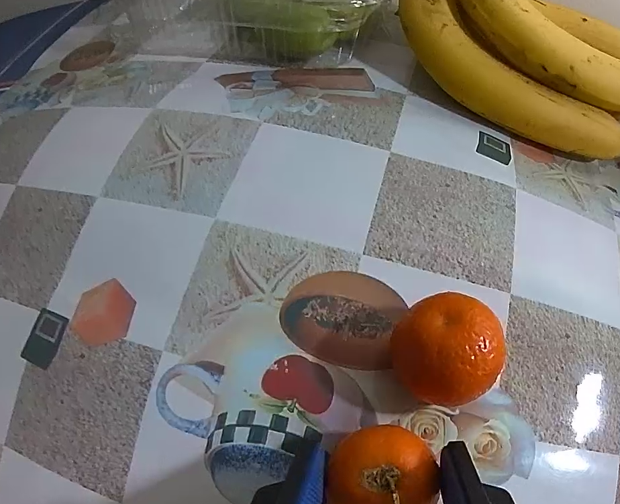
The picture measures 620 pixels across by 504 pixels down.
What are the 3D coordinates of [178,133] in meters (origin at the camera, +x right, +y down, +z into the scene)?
(-0.072, -0.066, 0.209)

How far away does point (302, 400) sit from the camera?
0.471 ft

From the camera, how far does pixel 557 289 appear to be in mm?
166

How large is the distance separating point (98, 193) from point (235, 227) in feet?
0.260

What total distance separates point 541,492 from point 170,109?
265 mm

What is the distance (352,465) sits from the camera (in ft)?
0.356

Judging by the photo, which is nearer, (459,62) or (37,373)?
(37,373)

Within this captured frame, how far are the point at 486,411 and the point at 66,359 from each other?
175mm

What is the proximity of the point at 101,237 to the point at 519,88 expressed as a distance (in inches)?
9.08

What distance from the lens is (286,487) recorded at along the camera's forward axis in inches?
3.43

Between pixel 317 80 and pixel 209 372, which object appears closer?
pixel 209 372

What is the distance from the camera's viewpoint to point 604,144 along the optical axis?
0.650 ft

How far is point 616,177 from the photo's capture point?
8.49 inches

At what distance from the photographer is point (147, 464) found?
13.0 cm

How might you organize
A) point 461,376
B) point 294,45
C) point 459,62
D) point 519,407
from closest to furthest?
1. point 461,376
2. point 519,407
3. point 459,62
4. point 294,45

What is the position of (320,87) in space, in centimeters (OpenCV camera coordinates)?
(0.3, -9.9, 23.4)

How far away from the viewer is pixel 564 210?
191 millimetres

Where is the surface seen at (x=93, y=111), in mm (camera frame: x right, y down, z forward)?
(-136, -94, 224)

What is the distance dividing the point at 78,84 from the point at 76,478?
0.827ft

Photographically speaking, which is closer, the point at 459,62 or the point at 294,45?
the point at 459,62

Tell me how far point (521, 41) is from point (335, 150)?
124 millimetres

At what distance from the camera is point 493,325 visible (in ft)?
0.417

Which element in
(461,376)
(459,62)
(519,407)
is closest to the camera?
(461,376)
